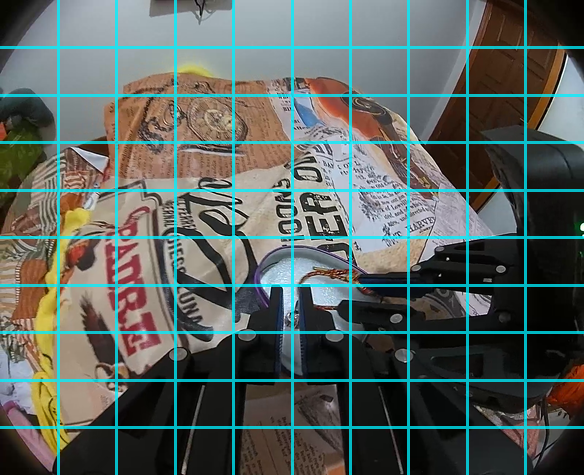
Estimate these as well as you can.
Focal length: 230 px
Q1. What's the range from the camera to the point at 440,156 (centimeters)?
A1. around 166.7 centimetres

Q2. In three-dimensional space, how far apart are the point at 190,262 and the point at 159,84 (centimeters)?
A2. around 39.8 centimetres

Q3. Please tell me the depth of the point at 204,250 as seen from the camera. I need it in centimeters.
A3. around 18.0 centimetres

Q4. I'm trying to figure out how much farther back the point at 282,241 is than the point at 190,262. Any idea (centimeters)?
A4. around 4.1 centimetres

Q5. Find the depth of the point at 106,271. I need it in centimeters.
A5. around 14.0 centimetres

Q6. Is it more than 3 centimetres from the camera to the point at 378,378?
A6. yep

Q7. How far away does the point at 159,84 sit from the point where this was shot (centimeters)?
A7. around 31.1 centimetres

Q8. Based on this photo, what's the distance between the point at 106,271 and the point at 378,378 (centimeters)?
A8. around 20.4 centimetres

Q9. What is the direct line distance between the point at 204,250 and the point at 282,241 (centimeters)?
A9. around 7.2 centimetres

